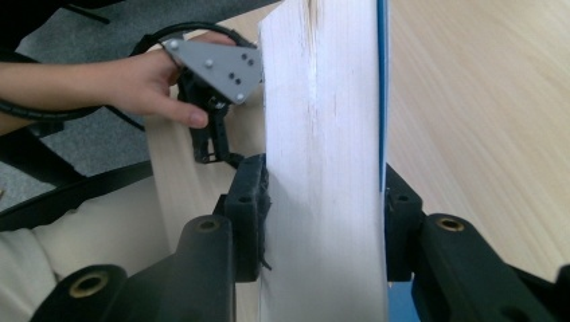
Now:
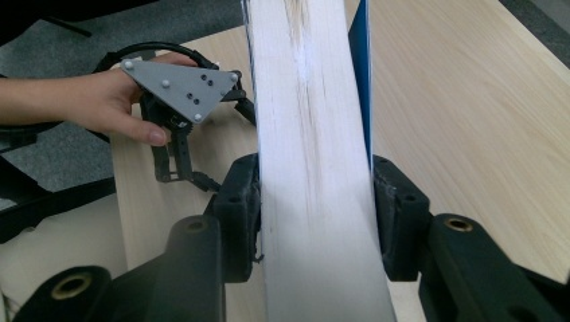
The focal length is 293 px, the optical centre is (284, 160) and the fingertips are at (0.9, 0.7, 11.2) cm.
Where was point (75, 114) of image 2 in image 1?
[118, 98]
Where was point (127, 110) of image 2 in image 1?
[166, 93]
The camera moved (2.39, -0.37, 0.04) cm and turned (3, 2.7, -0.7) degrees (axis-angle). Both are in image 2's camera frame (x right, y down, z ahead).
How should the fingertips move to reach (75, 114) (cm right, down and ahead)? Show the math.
Match in image 1: (118, 98)
Lens distortion: small
Without the rotation = (118, 98) rotated by (-3, -2.7, 0.7) degrees = (102, 110)
Parallax in x = 102 - 75 = 27 px
Pixels from centre = 102 - 284 = -182 px
Depth = (focal length * move right - pixels from centre * move ahead) / parallax = (293 * 2.39 - (-182) * 0.04) / 27 = (700.27 - (-7.28)) / 27 = 707.55 / 27 = 26.2 cm
Right of the camera = (x - centre x) * depth / focal length = (75 - 284) * 26.2 / 293 = -18.7 cm
Down from the camera = (y - centre y) * depth / focal length = (114 - 160) * 26.2 / 293 = -4.1 cm
From the fingertips = (right, down, depth) - fingertips = (-18.7, -4.1, 26.2) - (0.9, 0.7, 11.2) = (-19.6, -4.8, 15.0) cm
Between the fingers? no
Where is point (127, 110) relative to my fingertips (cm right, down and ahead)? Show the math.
Match in image 1: (166, 93)
Lens distortion: small
Without the rotation = (166, 93) rotated by (-3, -2.7, 0.7) degrees = (152, 106)
Parallax in x = 152 - 127 = 25 px
Pixels from centre = 152 - 284 = -132 px
Depth = (focal length * move right - pixels from centre * move ahead) / parallax = (293 * 2.39 - (-132) * 0.04) / 25 = (700.27 - (-5.28)) / 25 = 705.55 / 25 = 28.2 cm
Right of the camera: about -15.3 cm
Down from the camera: about -4.8 cm
From the fingertips = (right, down, depth) - fingertips = (-15.3, -4.8, 28.2) - (0.9, 0.7, 11.2) = (-16.2, -5.5, 17.0) cm
Between the fingers? no
